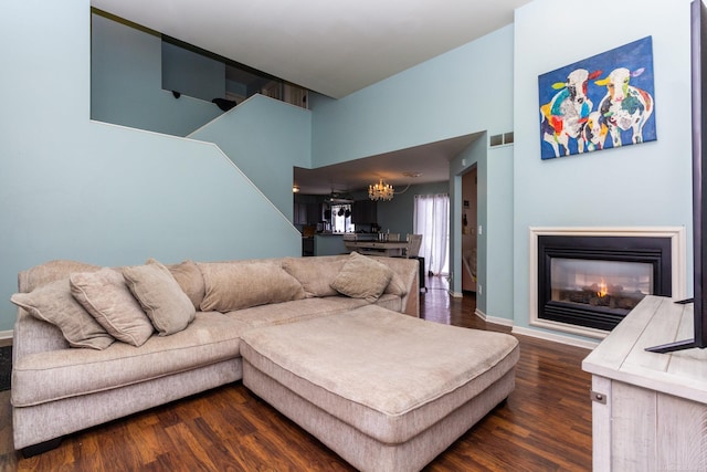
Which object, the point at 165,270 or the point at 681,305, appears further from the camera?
the point at 165,270

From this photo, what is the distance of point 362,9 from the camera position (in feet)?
11.9

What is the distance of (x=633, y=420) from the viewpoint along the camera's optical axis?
33.8 inches

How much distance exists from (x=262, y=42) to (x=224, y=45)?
518 mm

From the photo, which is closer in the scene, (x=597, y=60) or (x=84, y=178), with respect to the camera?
(x=597, y=60)

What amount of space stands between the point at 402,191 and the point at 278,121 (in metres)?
4.71

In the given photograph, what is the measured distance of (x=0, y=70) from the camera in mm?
3369

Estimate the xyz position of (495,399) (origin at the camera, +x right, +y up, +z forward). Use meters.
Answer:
(0.78, -0.90, 1.88)

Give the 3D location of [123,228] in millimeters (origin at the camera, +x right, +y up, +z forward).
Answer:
(-2718, 91, 4031)

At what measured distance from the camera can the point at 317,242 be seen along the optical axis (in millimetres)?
8172

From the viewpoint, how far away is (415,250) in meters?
7.02

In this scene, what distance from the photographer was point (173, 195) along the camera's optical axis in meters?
4.40

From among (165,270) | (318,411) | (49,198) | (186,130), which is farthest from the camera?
(186,130)

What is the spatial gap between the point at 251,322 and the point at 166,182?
115 inches

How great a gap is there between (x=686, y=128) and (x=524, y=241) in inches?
59.3

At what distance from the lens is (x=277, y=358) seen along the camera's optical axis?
68.8 inches

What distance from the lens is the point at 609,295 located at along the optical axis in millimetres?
3088

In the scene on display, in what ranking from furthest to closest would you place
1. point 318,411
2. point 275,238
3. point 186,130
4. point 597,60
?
point 186,130 > point 275,238 > point 597,60 > point 318,411

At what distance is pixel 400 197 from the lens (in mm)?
10078

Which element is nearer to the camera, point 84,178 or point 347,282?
point 347,282

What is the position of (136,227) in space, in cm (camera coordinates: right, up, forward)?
(-262, 11, 412)

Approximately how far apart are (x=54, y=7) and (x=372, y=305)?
4.53m

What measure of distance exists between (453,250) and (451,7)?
3.58m
